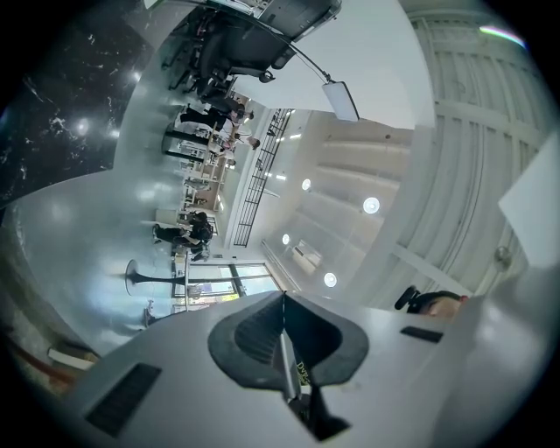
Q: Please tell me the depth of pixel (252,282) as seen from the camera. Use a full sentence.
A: The depth of pixel (252,282) is 573.8 centimeters.
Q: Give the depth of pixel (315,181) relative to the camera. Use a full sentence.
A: From the lens, pixel (315,181) is about 700.7 centimeters away.
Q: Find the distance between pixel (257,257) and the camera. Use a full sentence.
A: The estimated depth of pixel (257,257) from the camera is 724.6 centimeters.
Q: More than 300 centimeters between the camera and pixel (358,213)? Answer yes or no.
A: Yes.
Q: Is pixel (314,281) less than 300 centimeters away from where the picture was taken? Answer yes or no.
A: No.
